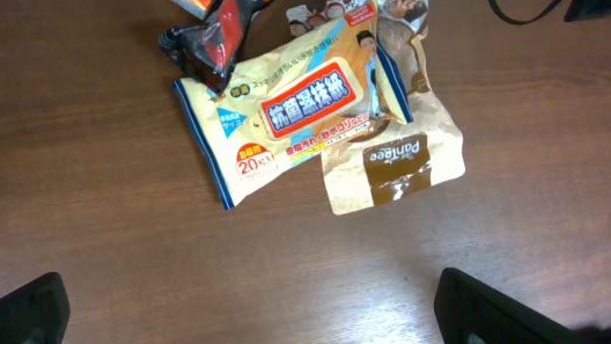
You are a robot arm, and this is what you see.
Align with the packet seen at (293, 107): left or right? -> Right.
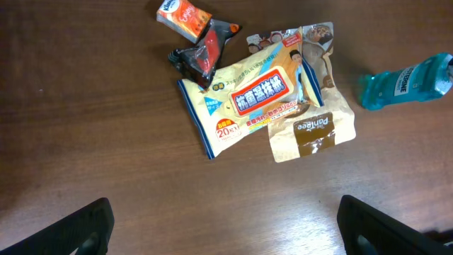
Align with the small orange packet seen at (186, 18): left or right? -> Left.
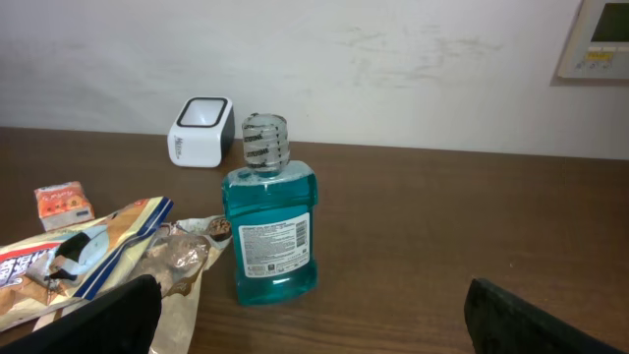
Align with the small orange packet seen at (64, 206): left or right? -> Left.
